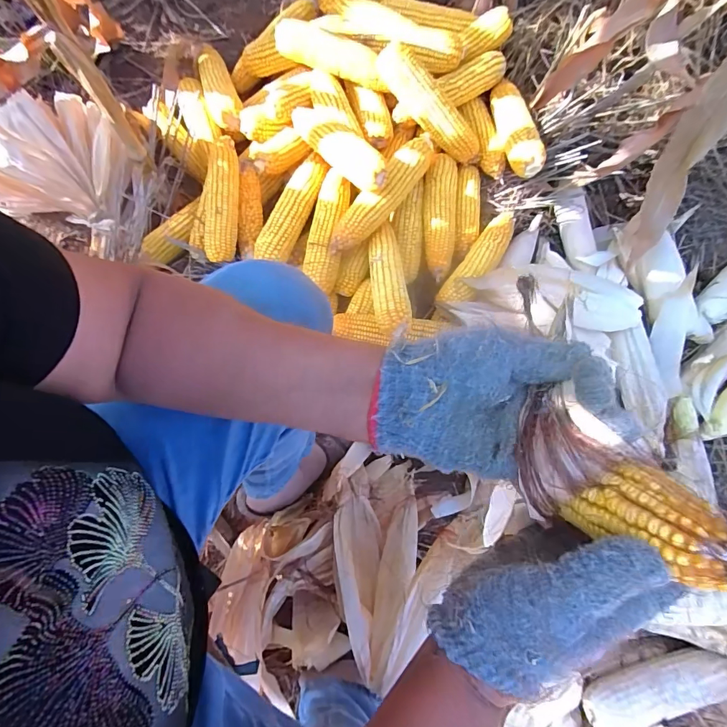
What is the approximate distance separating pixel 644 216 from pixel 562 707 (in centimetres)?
72.3

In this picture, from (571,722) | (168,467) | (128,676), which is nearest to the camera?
(128,676)

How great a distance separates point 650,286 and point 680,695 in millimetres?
575

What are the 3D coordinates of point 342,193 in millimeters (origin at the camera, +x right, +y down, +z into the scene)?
(-35, -285, 702)

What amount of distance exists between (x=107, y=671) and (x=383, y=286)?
1.755ft

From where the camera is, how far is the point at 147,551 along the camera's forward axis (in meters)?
0.281

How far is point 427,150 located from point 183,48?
1.806 ft

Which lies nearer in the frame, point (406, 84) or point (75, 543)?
point (75, 543)

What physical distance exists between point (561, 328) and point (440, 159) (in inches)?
22.72

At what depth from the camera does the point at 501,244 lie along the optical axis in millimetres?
714

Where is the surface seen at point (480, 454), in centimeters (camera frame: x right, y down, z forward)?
(7.1, 5.6, 25.5)

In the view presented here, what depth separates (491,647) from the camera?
223mm

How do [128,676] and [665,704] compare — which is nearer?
[128,676]

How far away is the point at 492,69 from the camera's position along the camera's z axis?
0.739 m

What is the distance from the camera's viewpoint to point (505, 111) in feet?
2.489

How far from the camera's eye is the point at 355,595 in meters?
0.572

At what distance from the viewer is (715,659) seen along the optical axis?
546mm

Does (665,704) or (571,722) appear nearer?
(665,704)

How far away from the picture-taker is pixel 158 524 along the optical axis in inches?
11.74

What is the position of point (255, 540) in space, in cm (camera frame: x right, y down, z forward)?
(-16.8, 27.6, 65.2)

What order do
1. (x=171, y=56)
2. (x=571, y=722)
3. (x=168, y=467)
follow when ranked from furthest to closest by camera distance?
(x=171, y=56)
(x=571, y=722)
(x=168, y=467)

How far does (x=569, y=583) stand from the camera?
20.9 centimetres

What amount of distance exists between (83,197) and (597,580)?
0.889m
